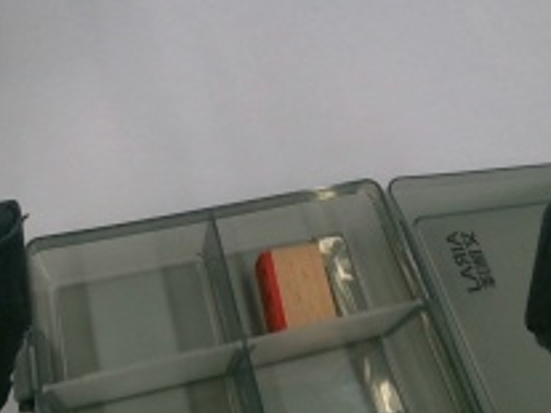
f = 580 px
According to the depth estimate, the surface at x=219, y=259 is 20.6 centimeters from the camera.
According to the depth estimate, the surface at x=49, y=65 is 26.8 centimeters from the camera.
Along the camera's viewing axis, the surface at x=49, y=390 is 17.1 centimeters out.
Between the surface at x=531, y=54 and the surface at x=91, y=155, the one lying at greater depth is the surface at x=531, y=54.
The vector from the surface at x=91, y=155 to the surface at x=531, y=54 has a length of 24.3 centimeters.
